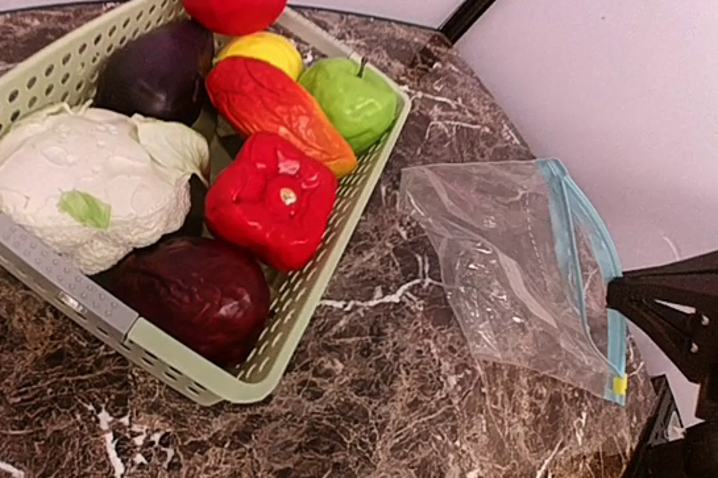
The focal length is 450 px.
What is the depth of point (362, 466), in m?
0.289
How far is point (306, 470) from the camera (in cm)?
27.1
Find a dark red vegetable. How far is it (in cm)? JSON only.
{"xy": [152, 78], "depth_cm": 24.7}
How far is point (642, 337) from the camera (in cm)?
59.3
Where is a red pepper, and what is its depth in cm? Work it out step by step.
Pixel: (269, 203)
Opposite edges: (223, 172), (325, 228)
Apparent span = √((325 - 223)² + (228 - 172)²) = 116 px
True span ≈ 6.2 cm
Distance = focal length · true span / apparent span = 450 · 6.2 / 116 = 24.1 cm
